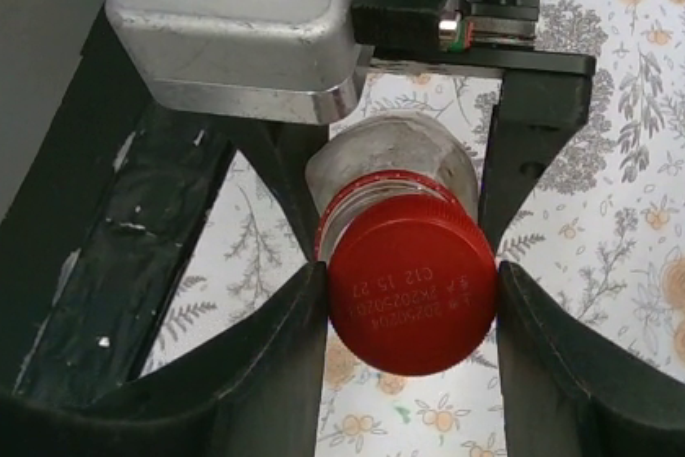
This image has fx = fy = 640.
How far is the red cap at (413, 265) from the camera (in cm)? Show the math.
True span: about 4.1 cm
Opposite edges: (413, 196), (413, 374)
Span in the image = 374 - 196 = 178 px
Distance = focal length * true span / span in the image = 640 * 4.1 / 178 = 14.7 cm
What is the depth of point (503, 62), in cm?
15.3
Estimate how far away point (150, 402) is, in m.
0.072
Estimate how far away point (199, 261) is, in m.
0.432
